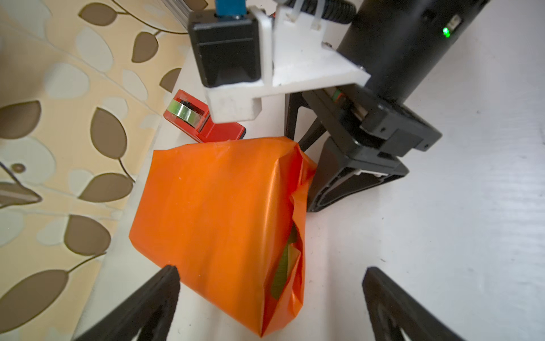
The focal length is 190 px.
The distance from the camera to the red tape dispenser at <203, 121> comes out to 27 centimetres.
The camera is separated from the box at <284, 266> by 16 centimetres.
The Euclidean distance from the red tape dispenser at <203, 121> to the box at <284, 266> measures 21 centimetres.
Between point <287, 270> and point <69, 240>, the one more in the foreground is point <287, 270>.
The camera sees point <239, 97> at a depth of 10 centimetres.
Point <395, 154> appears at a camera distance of 12 centimetres.
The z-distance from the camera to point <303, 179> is 18 centimetres.
